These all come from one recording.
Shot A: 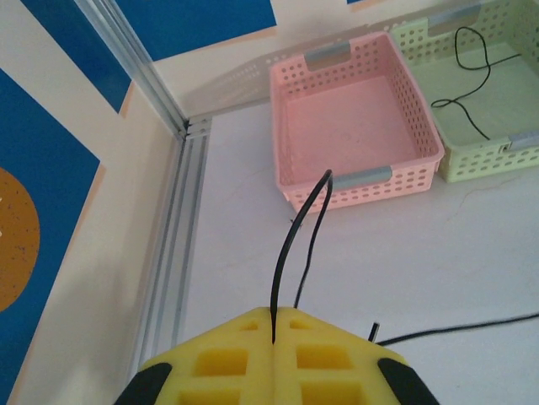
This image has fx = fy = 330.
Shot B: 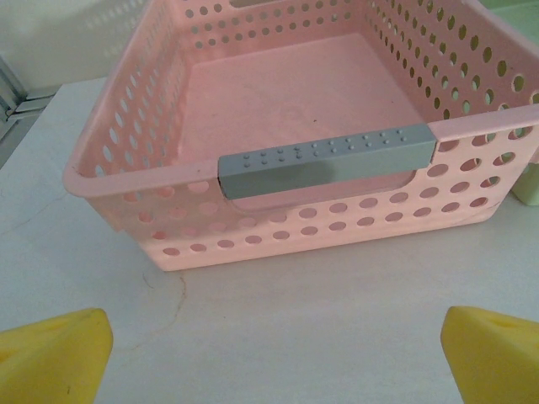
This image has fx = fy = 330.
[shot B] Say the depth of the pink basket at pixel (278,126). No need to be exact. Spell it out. two hundred sixty-seven millimetres
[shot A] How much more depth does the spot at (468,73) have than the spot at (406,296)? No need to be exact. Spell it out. one hundred sixty millimetres
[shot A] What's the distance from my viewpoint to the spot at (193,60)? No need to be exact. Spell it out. six hundred thirty-nine millimetres
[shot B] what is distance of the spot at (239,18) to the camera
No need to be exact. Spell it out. three hundred forty-one millimetres
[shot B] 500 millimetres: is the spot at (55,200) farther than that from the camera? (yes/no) no
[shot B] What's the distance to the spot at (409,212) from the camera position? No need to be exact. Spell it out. one hundred sixty-five millimetres
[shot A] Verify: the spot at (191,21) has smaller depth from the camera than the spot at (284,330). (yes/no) no
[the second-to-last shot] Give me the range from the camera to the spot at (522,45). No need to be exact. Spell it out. five hundred thirty-five millimetres
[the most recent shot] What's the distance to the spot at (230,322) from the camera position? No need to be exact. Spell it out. one hundred sixty-eight millimetres
